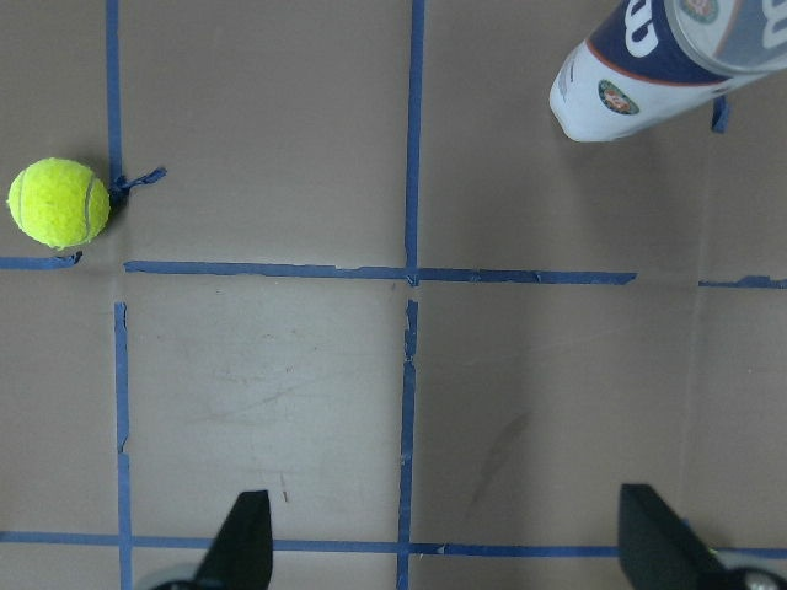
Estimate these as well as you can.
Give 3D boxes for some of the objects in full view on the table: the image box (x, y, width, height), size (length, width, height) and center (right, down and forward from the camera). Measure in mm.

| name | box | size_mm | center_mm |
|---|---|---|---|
| yellow tennis ball | [7, 159, 104, 91] | [61, 59, 60] | [-243, -69, 434] |

